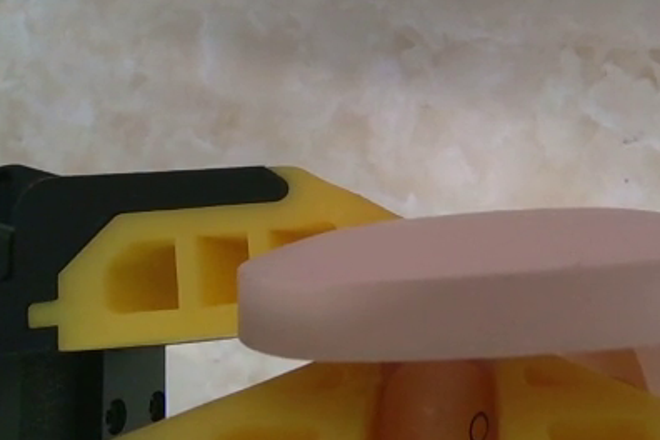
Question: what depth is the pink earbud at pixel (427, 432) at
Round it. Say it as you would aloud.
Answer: eight centimetres

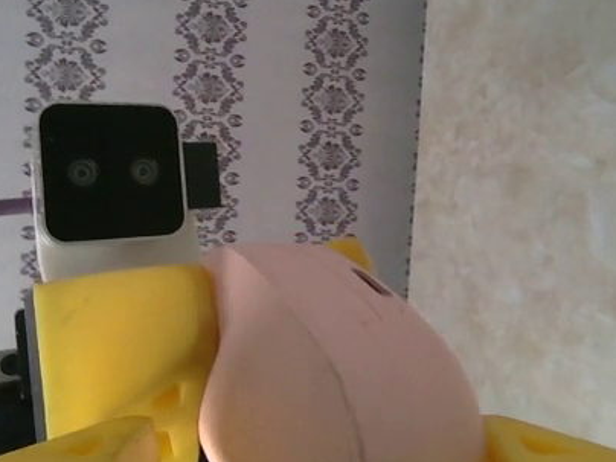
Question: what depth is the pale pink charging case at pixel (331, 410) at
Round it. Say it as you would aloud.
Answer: eight centimetres

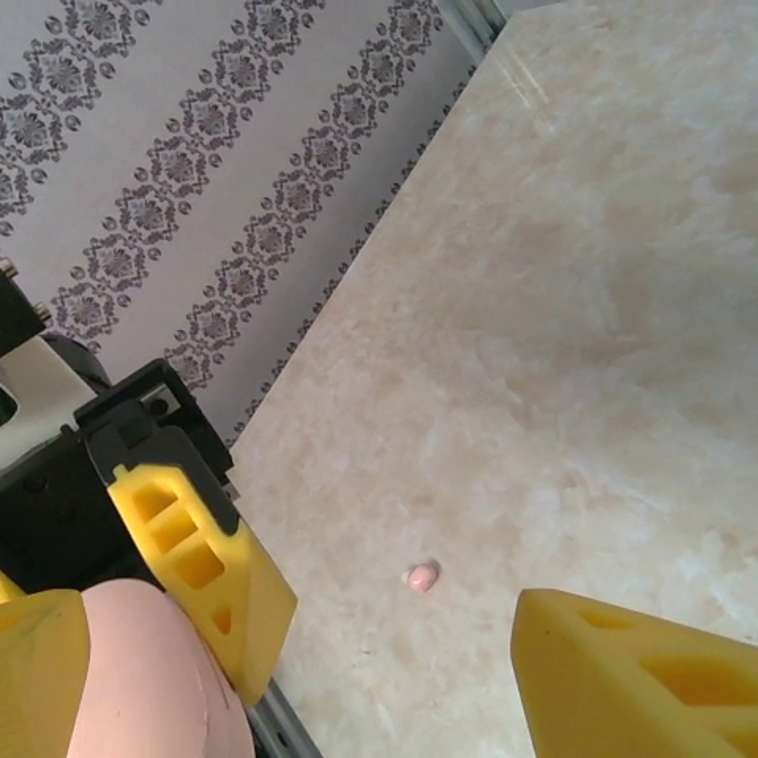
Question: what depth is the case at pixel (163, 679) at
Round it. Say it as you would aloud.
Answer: twelve centimetres

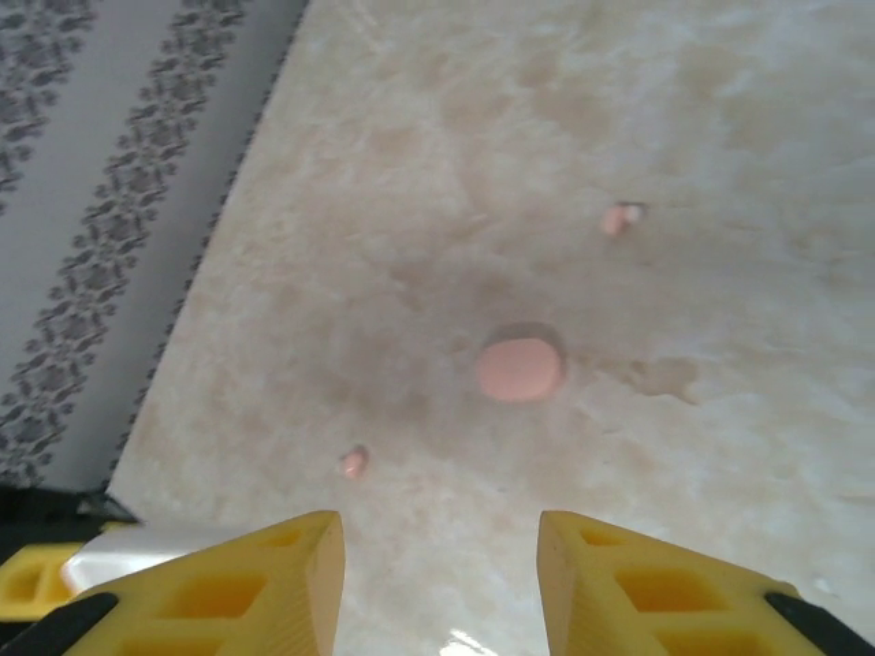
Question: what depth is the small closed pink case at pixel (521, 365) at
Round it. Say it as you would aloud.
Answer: thirty-five centimetres

